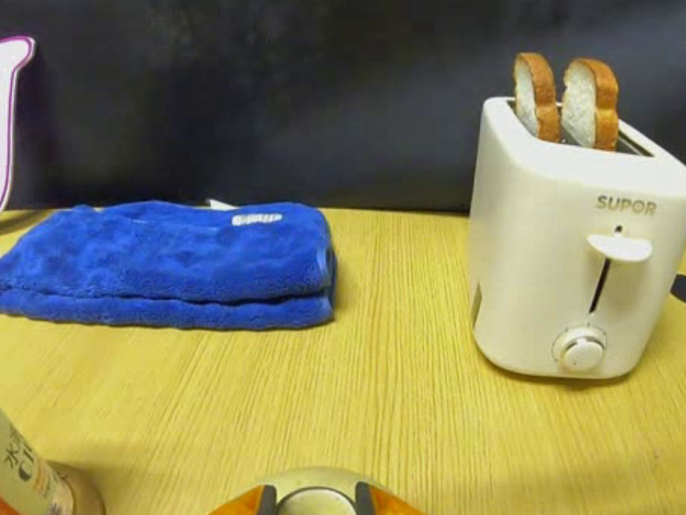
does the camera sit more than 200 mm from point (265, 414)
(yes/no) yes
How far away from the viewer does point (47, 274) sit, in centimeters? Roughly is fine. roughly 40 cm
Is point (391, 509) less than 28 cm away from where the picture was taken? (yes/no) yes
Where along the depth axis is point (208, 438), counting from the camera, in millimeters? roughly 274 mm
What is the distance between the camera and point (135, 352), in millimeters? roughly 348 mm
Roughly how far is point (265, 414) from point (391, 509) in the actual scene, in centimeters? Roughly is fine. roughly 19 cm
